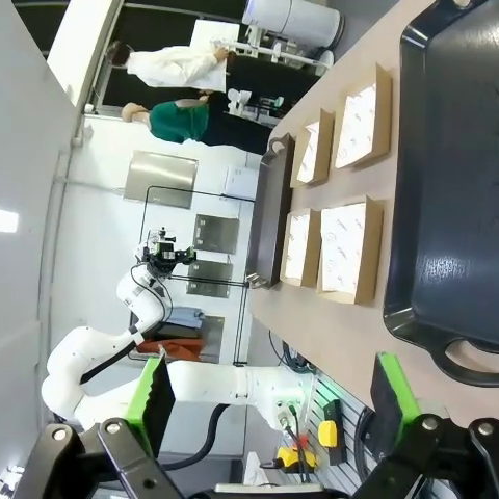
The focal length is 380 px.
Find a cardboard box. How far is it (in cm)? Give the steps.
Location: (300, 254)
Opposite edges: (297, 285), (306, 209)
Apparent span = √((306 - 297)² + (285 - 209)²) = 77 px
Actual span ≈ 14.7 cm
Distance = focal length × actual span / apparent span = 380 × 14.7 / 77 = 72.5 cm
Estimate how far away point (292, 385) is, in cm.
97.5
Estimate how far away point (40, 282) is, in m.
3.498
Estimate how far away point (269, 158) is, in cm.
108.4
